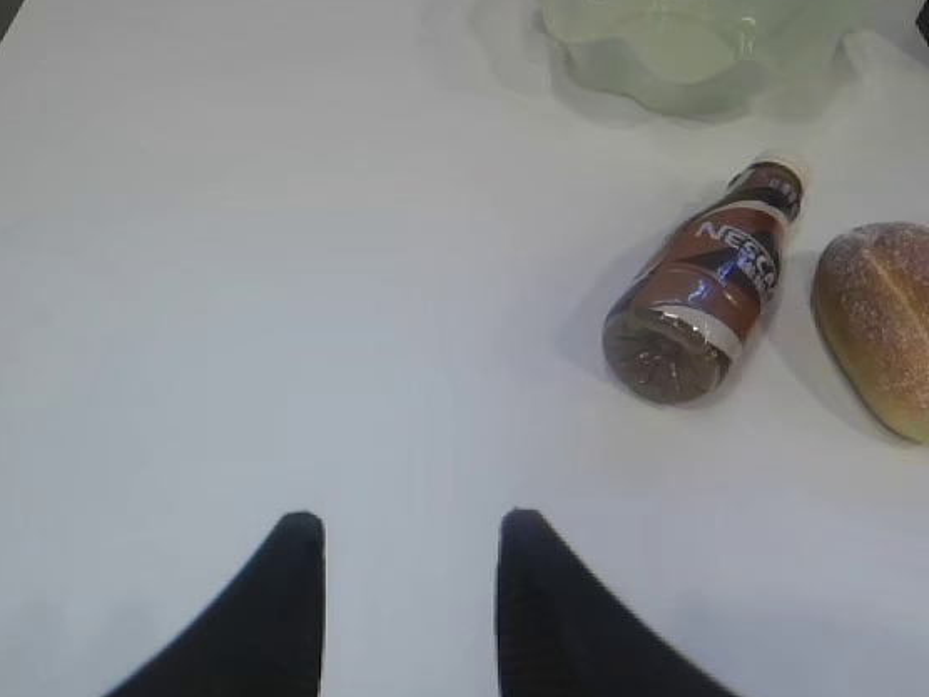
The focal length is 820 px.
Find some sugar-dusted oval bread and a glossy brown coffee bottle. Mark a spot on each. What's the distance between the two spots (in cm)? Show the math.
Sugar-dusted oval bread: pixel (883, 323), depth: about 36.3 cm
Glossy brown coffee bottle: pixel (704, 281), depth: about 36.6 cm
Gap in the image plane: about 7.9 cm
Depth gap = 36.6 - 36.3 = 0.3 cm
Straight-line distance = sqrt(gap in the image plane^2 + depth gap^2) = sqrt(7.9^2 + 0.3^2) = 7.9 cm
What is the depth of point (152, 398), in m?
0.400
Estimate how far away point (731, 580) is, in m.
0.345
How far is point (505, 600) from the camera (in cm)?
11.1
